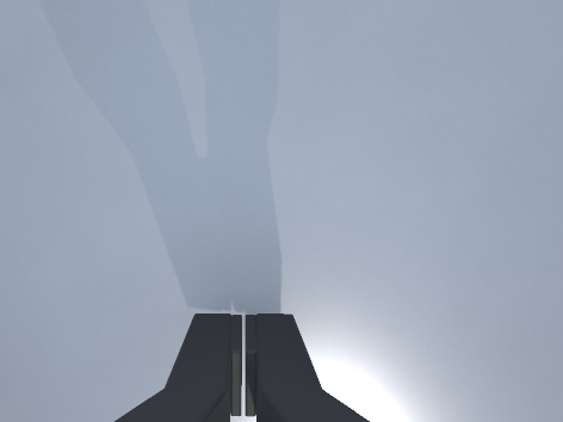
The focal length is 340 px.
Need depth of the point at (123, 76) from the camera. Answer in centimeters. 7.8 centimeters
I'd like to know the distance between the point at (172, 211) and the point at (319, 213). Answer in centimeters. 3.7 centimeters
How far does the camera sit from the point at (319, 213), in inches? 3.4 inches
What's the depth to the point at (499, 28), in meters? 0.080 meters
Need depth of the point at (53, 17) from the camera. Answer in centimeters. 7.4 centimeters
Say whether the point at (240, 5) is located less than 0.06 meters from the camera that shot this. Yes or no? no
